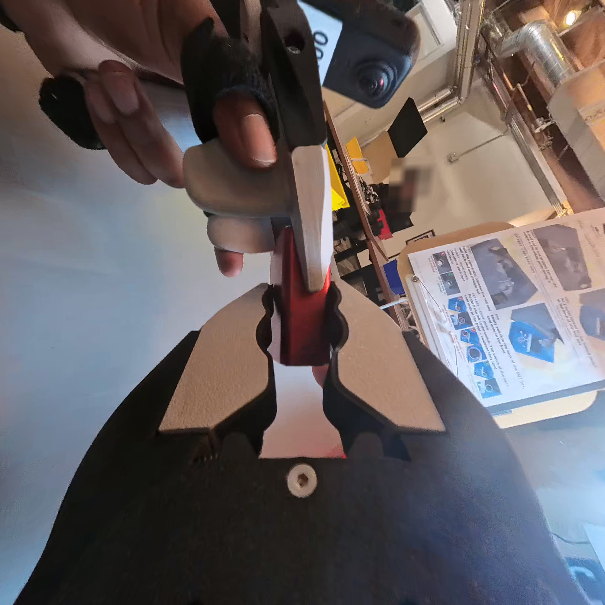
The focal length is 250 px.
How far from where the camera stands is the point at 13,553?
9.5 centimetres

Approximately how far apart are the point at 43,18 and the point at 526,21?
5630mm

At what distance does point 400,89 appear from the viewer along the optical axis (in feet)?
14.113

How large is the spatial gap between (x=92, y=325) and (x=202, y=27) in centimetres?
14.6

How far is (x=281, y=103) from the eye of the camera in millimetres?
97

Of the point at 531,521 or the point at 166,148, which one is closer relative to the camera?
the point at 531,521

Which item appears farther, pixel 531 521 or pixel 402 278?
pixel 402 278

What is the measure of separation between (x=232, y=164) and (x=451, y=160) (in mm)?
5432

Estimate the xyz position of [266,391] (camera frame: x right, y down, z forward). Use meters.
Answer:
(-0.010, 0.025, 0.071)

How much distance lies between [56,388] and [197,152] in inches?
4.98

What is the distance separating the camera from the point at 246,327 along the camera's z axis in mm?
95

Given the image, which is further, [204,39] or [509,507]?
[204,39]

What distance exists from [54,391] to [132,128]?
0.126 metres

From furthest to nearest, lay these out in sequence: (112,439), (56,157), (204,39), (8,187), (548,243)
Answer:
(548,243), (56,157), (8,187), (204,39), (112,439)

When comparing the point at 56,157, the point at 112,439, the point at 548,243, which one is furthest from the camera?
the point at 548,243

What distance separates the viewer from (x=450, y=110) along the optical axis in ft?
14.160

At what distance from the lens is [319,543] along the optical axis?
0.042 metres

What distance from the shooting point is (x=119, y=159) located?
0.413 feet

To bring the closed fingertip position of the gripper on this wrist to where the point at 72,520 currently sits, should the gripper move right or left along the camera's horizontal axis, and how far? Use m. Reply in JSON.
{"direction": "left", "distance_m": 0.042}

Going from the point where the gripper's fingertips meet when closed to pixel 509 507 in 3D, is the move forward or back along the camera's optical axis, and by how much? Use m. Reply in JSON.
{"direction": "back", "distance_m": 0.095}

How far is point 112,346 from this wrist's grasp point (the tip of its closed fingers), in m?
0.114

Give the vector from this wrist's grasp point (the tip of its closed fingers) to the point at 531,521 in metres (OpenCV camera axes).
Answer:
(0.043, 0.049, -0.097)

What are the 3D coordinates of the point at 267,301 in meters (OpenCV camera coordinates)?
(-0.016, 0.000, 0.114)

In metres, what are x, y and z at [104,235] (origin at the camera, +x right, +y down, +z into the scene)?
(-0.127, -0.043, 0.162)

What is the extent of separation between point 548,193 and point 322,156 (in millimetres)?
5234

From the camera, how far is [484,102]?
13.743 ft

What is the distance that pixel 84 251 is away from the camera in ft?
0.490
